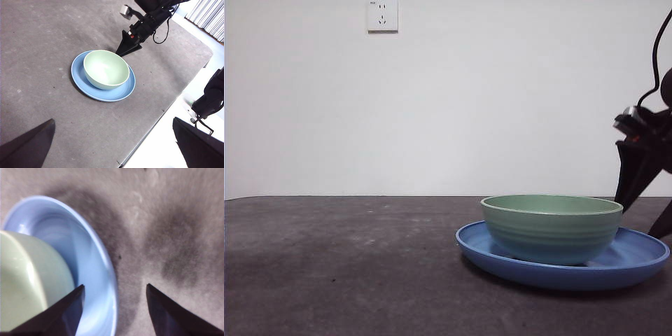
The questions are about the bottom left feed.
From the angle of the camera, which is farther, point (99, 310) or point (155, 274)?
point (99, 310)

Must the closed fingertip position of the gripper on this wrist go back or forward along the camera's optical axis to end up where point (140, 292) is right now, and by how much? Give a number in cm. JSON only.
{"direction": "forward", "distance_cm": 2.1}

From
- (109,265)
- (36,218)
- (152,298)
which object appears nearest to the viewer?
(152,298)

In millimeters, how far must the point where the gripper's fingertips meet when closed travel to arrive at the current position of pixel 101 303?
50

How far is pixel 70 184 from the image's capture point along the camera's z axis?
168 mm

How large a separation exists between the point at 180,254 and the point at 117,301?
0.075 meters

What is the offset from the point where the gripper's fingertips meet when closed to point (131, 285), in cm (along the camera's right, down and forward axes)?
(1.4, 0.2, 2.5)

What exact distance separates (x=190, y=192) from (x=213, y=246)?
0.042m

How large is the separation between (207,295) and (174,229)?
55mm

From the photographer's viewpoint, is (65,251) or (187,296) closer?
(187,296)

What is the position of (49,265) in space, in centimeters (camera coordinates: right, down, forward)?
(-5.8, 1.2, 14.2)

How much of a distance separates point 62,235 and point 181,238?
5.06 inches

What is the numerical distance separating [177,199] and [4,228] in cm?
20.3

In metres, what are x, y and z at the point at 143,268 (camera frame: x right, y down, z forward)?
(0.026, 0.015, 0.140)

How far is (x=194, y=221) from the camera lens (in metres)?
0.115

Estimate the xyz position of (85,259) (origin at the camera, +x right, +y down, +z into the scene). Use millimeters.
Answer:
(-31, 8, 167)

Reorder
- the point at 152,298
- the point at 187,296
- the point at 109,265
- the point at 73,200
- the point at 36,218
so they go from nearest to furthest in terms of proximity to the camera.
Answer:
the point at 152,298
the point at 187,296
the point at 109,265
the point at 73,200
the point at 36,218

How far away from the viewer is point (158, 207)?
0.414 ft

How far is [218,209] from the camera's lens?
10.7 centimetres

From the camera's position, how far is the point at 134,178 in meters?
0.133

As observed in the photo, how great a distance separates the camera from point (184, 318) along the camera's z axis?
75 millimetres

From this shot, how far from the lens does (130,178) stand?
13.5 cm

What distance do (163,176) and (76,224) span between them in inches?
3.82

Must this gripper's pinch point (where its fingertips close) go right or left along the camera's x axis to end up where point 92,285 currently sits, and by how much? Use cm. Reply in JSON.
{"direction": "left", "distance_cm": 2.5}

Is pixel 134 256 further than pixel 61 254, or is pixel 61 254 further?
pixel 61 254

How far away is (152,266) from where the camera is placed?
135 millimetres

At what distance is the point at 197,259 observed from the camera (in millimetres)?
118
